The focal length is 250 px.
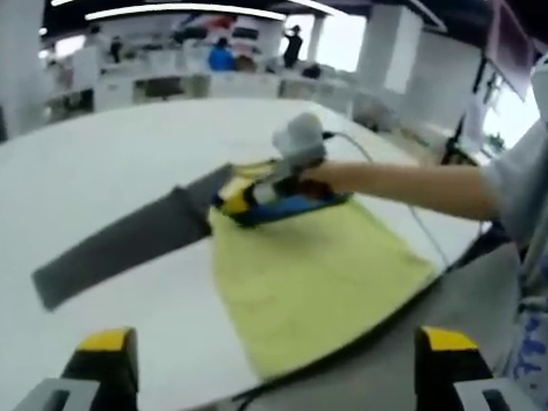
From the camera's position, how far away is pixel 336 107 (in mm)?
2520

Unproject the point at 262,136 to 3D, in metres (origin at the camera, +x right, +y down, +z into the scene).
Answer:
(-0.035, -0.224, 0.779)

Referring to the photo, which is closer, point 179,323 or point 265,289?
point 179,323

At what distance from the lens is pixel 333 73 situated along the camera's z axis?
10.358 feet

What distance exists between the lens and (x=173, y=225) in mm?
387

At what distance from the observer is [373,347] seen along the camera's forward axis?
0.881 ft

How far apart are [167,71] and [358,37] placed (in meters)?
4.572

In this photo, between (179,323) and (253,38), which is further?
(253,38)

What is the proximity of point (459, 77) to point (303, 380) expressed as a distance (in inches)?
215.89

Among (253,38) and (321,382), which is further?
(253,38)

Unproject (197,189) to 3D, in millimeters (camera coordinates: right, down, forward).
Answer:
(-151, -33, 476)

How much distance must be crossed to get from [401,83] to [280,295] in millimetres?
4997

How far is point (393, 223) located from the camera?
0.498 m

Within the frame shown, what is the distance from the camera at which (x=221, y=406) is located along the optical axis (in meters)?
0.185

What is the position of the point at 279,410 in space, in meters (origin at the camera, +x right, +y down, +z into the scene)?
(0.005, 0.211, 0.191)

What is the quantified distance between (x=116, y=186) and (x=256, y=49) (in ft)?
20.066

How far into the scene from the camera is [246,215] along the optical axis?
0.425 m

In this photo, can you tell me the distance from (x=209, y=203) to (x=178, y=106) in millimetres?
759

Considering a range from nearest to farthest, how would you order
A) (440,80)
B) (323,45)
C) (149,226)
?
1. (149,226)
2. (440,80)
3. (323,45)

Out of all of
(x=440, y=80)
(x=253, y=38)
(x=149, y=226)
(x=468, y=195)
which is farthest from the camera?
(x=253, y=38)

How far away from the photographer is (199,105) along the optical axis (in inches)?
39.94

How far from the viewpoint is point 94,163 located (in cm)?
51.7

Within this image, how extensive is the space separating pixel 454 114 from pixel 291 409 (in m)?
5.372
